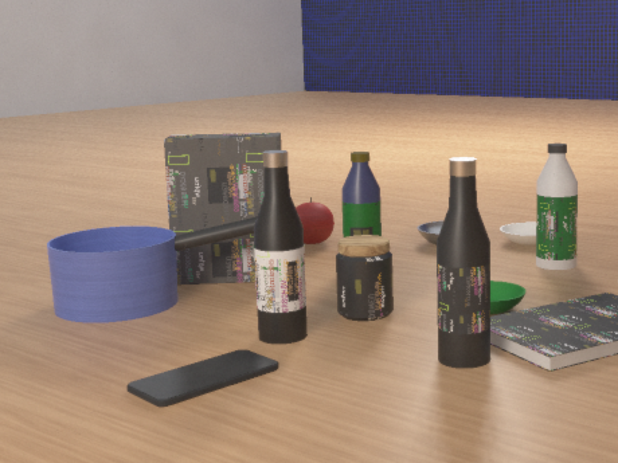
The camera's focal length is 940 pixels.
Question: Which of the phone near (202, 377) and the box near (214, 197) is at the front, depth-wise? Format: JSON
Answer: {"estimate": "phone"}

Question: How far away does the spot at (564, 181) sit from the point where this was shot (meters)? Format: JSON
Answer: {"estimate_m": 1.41}

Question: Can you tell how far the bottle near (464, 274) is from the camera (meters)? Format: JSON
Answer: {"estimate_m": 1.02}

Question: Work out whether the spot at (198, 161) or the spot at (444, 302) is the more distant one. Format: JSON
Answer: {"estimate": "spot at (198, 161)"}

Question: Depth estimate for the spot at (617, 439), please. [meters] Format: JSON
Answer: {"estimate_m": 0.84}

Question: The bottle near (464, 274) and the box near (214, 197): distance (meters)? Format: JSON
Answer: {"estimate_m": 0.52}

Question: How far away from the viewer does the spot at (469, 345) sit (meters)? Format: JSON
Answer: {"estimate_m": 1.03}

